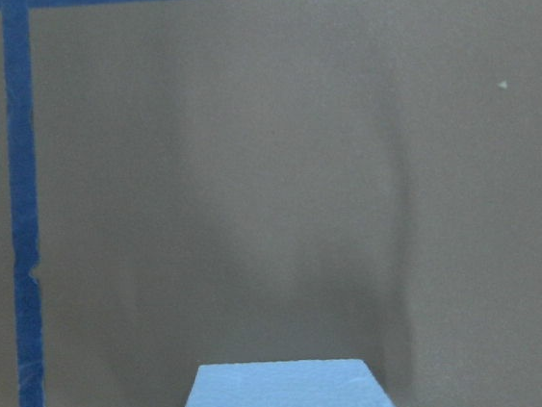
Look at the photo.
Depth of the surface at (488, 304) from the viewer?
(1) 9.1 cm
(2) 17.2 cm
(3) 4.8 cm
2
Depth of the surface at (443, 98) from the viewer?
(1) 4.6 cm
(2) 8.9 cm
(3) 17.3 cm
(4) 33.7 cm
3
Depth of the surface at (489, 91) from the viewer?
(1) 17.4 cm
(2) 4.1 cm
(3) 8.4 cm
1
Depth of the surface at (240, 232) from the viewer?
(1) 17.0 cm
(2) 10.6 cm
1
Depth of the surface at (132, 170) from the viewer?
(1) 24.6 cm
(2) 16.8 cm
2
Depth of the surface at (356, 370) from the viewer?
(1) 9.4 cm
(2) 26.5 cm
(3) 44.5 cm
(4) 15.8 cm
4
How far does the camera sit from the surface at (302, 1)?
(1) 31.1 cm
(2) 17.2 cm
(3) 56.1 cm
2
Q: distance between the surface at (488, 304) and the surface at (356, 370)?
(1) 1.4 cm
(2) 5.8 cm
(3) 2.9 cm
2
